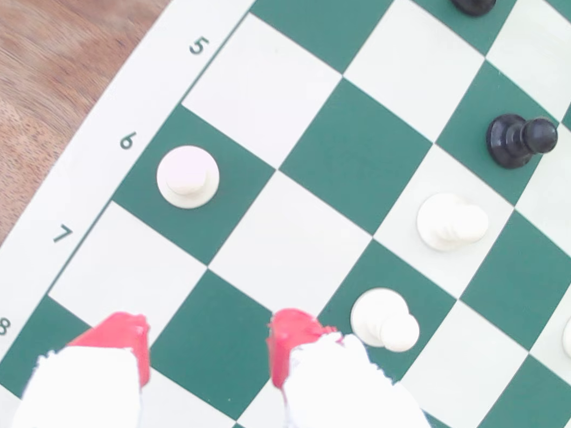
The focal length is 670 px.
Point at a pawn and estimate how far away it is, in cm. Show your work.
Position in the image: (187, 176)
Endpoints: (180, 146), (195, 208)
Size in pixels = √((195 - 180)² + (208 - 146)²) = 64 px
Actual size ≈ 2.0 cm
Depth = focal length × actual size / size in pixels = 670 × 2.0 / 64 = 20.9 cm
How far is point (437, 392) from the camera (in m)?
0.20
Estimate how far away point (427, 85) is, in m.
0.21
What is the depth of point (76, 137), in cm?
20.7
